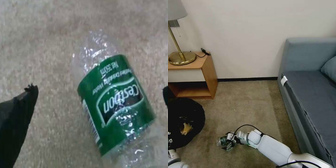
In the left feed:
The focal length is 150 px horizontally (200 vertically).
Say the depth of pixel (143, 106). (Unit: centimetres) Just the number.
12.7
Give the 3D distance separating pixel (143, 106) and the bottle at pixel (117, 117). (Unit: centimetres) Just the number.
2.4
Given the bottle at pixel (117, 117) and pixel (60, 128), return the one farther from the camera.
pixel (60, 128)
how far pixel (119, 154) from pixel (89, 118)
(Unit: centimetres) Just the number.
3.6
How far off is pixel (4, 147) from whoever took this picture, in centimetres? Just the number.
7.9
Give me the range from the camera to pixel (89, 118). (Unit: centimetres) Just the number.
14.0
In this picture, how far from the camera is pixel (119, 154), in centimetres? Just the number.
12.0
